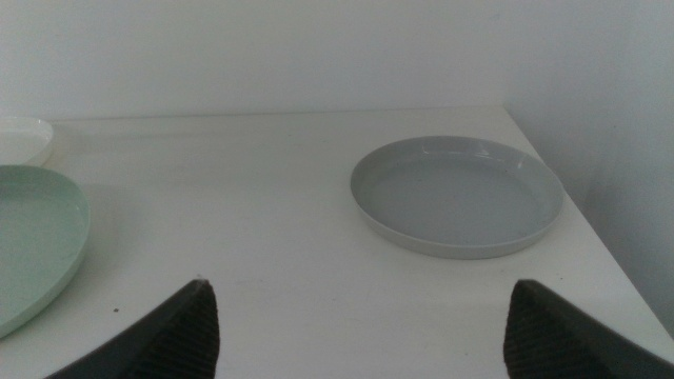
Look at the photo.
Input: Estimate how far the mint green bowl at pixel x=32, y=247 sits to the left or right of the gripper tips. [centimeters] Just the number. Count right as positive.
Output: -25.5
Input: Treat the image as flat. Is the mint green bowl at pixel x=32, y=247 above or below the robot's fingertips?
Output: above
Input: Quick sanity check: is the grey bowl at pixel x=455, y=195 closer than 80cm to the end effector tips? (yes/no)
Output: yes
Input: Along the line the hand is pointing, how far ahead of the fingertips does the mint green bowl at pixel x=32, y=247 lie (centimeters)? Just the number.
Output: 24.6
